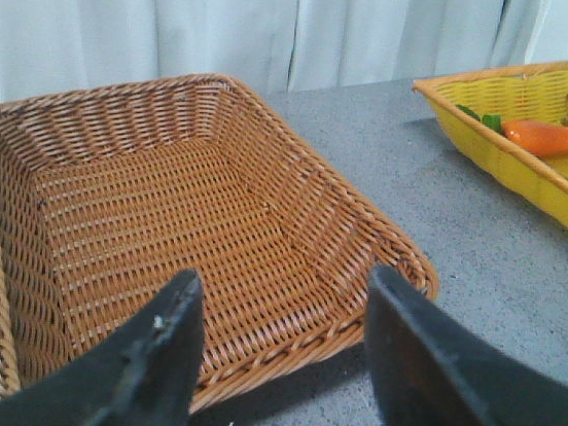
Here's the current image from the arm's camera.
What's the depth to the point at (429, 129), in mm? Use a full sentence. The range from the camera to the point at (429, 129) is 604 millimeters.
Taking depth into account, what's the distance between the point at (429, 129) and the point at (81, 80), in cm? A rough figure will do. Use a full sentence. In the real scene, the point at (429, 129) and the point at (81, 80) are separated by 40 centimeters, point to point.
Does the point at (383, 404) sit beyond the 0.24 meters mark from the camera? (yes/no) no
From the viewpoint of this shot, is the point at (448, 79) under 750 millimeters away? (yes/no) yes
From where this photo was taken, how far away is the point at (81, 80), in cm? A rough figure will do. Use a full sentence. The point at (81, 80) sits 55 centimeters from the camera.
